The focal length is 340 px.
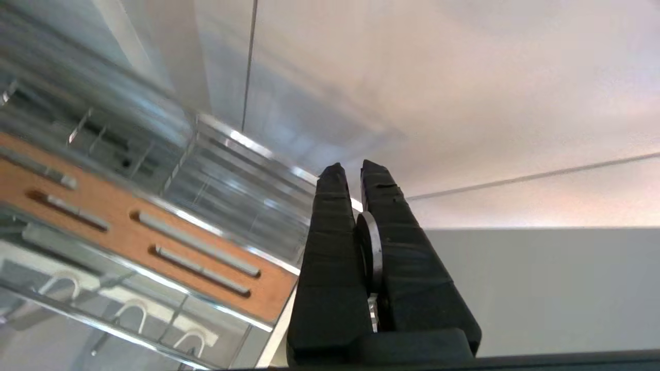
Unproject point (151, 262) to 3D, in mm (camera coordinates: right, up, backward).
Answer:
(-134, -55, -253)

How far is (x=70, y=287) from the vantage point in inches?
12.59

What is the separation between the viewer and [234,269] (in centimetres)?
26.8

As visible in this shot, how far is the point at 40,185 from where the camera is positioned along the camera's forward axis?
24.8cm

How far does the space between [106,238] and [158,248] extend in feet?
0.121

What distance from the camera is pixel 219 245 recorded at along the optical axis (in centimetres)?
26.7

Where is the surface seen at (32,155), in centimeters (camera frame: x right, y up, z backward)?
(-22.1, 2.5, -25.0)

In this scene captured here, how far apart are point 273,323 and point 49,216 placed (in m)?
0.183

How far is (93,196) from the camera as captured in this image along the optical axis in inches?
10.02

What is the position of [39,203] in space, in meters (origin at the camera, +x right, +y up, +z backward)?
(-0.213, -0.010, -0.246)

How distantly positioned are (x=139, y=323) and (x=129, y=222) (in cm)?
13.8

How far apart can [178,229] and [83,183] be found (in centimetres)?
7.8

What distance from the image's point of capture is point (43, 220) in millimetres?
247

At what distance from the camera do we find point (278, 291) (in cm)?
27.2

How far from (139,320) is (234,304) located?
0.459ft

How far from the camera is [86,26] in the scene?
0.312 meters

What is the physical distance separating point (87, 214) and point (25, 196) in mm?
44

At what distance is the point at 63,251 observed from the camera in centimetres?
31.9
